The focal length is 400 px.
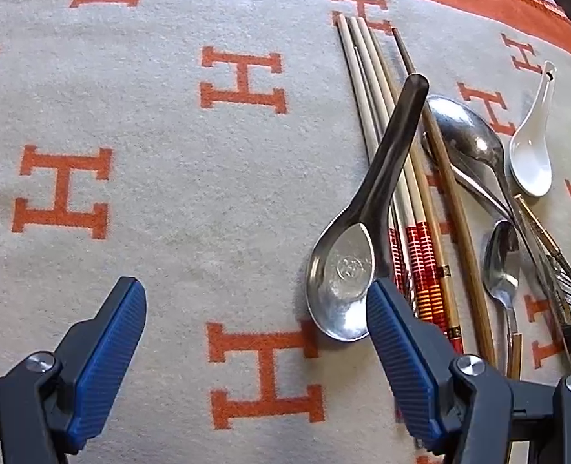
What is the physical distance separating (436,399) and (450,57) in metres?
0.26

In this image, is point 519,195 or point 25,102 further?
point 519,195

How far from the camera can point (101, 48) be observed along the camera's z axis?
0.19 meters

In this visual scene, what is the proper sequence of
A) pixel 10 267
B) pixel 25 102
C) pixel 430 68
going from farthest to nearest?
pixel 430 68
pixel 25 102
pixel 10 267

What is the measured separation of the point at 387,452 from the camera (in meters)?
0.15

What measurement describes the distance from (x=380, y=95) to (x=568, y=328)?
185 mm

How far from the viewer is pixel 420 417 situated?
3.06 inches

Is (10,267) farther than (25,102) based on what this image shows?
No

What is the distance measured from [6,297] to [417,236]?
0.623 feet

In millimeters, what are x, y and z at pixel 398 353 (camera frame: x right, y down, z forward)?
(29, 31, 95)

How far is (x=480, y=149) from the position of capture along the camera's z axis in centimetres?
21.1

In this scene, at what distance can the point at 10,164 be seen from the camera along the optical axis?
0.15 meters

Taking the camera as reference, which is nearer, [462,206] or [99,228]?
[99,228]

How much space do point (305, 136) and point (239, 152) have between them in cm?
3.6

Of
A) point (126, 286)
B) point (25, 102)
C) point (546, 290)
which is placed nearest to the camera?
point (126, 286)

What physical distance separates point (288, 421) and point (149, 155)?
0.13 m

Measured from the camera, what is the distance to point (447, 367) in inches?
3.22

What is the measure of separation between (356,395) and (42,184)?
166 millimetres

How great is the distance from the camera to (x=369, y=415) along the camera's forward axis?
15.7cm

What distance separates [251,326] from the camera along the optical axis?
6.28 inches

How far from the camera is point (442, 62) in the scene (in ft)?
0.82

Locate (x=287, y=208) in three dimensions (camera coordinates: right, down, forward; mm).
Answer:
(1, -11, 182)

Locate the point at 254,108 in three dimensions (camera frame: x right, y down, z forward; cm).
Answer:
(-1.5, -6.3, 19.6)
